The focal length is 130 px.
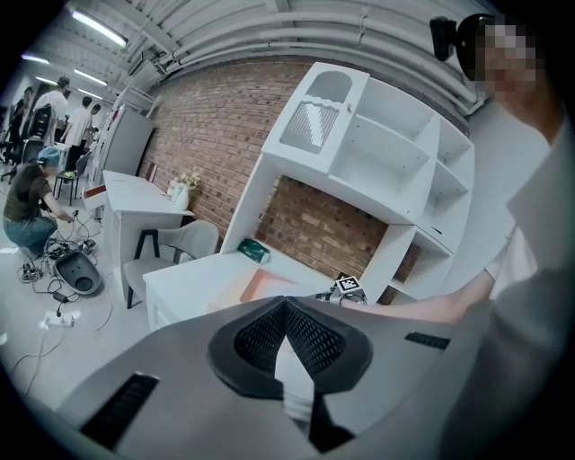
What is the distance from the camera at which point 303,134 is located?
49.5cm

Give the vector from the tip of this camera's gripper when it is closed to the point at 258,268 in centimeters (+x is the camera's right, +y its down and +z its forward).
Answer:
(-11.5, 10.0, 42.8)

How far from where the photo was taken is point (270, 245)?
88.6 centimetres

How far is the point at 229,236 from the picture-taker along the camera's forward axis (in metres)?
0.61

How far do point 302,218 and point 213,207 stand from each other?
0.69 meters

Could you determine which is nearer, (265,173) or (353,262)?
(265,173)

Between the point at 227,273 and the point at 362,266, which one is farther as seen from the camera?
the point at 362,266

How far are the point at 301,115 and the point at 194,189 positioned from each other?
0.99m

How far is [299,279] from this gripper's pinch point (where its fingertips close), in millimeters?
700

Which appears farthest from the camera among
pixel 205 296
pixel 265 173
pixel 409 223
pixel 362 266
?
pixel 362 266

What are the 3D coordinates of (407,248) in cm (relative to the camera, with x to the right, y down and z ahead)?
(48.0, 7.0, 42.2)

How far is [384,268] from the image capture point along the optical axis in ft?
1.68

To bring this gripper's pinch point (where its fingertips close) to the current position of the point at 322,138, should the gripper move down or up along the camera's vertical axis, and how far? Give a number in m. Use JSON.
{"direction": "up", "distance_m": 0.423}

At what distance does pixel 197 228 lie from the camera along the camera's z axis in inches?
34.00

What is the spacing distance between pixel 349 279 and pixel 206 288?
0.45 m

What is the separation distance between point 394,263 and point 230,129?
139.0 centimetres

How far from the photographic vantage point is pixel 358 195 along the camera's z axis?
50.6 cm

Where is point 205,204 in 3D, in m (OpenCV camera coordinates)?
(-0.640, -0.213, 0.999)

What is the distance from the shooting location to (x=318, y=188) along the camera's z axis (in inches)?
28.12

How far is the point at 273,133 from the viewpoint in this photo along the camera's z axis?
20.17 inches

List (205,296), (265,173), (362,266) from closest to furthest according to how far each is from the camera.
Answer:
(205,296) → (265,173) → (362,266)

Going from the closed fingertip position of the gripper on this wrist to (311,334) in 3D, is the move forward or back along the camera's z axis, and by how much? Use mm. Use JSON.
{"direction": "back", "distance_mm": 36}

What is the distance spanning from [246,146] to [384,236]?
3.518 feet

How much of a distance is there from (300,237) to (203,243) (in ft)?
2.12

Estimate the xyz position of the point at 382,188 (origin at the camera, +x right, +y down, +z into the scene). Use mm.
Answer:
(537, -234, 636)

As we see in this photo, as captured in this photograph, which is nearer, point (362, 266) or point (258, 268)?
point (258, 268)

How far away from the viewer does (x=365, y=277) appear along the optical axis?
63.7 centimetres
